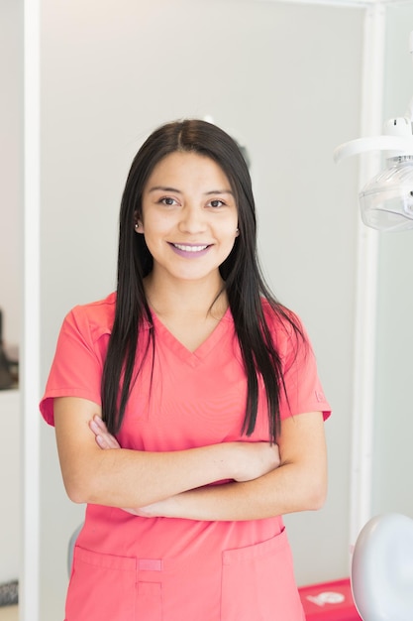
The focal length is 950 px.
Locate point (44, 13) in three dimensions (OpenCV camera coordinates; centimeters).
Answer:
(-40, -74, 235)

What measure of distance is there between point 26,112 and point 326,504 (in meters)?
1.47

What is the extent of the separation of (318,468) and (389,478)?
1.27 meters

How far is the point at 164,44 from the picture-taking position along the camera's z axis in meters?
2.56

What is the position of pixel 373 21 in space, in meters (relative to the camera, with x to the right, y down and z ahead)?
(0.49, -0.84, 2.76)

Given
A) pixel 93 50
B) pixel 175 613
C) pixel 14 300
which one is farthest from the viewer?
pixel 14 300

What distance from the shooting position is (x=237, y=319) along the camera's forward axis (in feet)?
5.53

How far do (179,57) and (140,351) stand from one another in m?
1.23

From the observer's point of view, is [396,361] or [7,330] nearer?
[396,361]

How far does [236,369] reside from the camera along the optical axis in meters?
1.63

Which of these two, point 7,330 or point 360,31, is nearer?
point 360,31

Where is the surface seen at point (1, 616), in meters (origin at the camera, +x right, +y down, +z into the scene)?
(-0.74, 1.10, 3.41)

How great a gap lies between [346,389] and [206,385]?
4.50ft

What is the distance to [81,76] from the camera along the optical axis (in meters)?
2.44

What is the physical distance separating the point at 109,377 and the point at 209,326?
0.21 meters

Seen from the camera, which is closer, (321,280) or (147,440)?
(147,440)

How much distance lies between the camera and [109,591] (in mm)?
1530

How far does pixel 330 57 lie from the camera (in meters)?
2.77

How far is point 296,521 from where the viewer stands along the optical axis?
2.87 m

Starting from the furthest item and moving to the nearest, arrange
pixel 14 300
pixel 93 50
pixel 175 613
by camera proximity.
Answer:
pixel 14 300, pixel 93 50, pixel 175 613

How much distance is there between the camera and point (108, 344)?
1632 millimetres

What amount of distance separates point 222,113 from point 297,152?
0.27 metres

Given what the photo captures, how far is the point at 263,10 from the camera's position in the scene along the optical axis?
8.78ft
